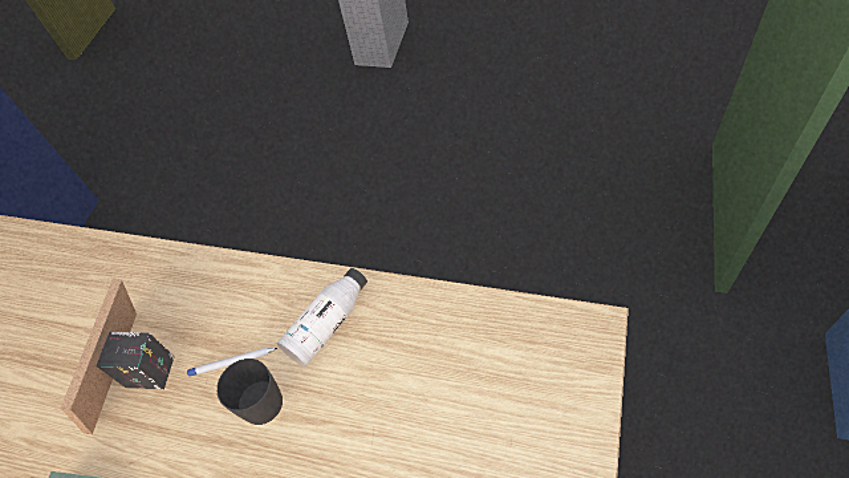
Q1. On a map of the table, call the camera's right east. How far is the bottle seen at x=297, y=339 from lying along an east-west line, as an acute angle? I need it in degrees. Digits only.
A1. 54

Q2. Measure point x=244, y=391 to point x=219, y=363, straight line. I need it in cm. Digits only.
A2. 5

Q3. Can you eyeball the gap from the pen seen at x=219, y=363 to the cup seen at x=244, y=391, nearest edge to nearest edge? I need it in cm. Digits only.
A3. 3

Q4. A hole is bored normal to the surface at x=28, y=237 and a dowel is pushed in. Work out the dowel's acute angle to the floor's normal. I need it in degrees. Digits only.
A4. 0

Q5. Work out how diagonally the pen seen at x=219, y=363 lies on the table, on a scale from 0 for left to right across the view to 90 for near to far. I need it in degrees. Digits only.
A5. 14

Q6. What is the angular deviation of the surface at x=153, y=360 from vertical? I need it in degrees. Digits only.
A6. 0

